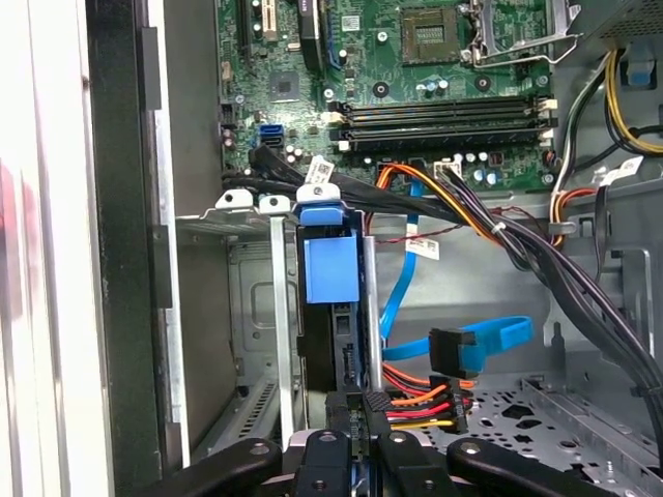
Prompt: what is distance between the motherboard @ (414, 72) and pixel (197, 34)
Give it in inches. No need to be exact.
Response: I'd say 6 inches.

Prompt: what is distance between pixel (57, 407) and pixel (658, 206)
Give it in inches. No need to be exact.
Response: I'd say 17 inches.

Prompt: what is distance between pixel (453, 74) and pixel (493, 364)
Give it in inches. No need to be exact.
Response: I'd say 9 inches.

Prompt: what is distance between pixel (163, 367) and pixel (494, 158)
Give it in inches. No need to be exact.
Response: I'd say 10 inches.

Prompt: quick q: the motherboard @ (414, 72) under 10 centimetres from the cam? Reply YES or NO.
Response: NO

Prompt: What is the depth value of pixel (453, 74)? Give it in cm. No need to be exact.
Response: Close to 30 centimetres.

